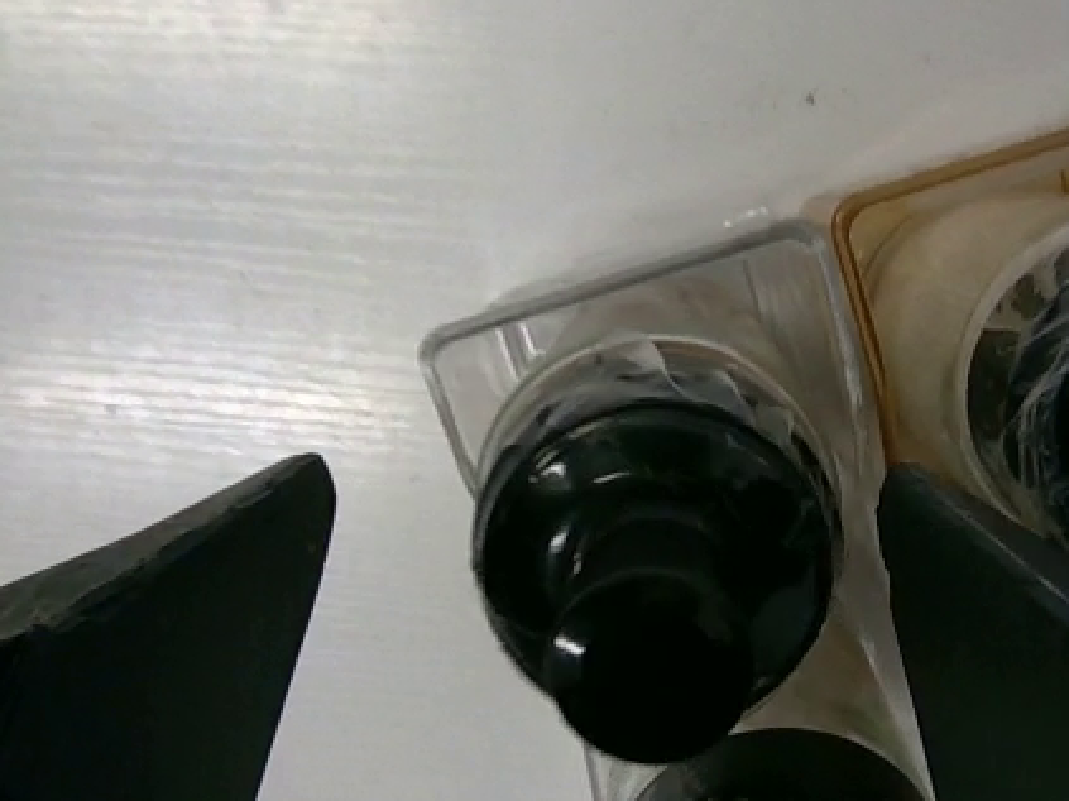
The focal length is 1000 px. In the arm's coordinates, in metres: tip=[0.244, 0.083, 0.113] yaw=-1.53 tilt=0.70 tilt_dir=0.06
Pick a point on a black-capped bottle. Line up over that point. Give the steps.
Black-capped bottle: pixel (655, 547)
Where the gripper would land: (601, 482)
Offset right in the picture ≈ 0.008 m
Offset up in the picture ≈ 0.001 m
Picture right, in the arm's axes = (cos(yaw), sin(yaw)) = (cos(-1.53), sin(-1.53)) = (0.041, -0.999)
Picture up, in the arm's axes = (-sin(yaw), cos(yaw)) = (0.999, 0.041)
Move = offset right * picture right + offset up * picture up = 0.008 * (0.041, -0.999) + 0.001 * (0.999, 0.041) = (0.001, -0.008) m
Target = tip + move = (0.244, 0.083) + (0.001, -0.008) = (0.245, 0.075) m
Distance to move = sqrt(0.001^2 + (-0.008)^2) = 0.008 m
Lined up before the move (within 0.02 m)? 0.008 < 0.02, so yes
